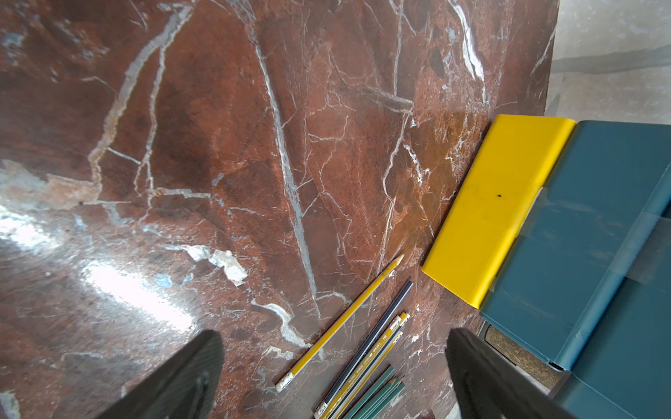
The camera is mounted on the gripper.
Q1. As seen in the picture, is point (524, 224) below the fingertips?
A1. Nope.

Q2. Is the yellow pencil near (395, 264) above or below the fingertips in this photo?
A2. Above.

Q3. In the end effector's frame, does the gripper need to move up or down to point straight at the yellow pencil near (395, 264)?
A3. Down.

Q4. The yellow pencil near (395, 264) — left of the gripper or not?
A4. Nope.

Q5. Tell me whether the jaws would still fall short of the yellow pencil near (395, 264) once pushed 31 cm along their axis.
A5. Nope.

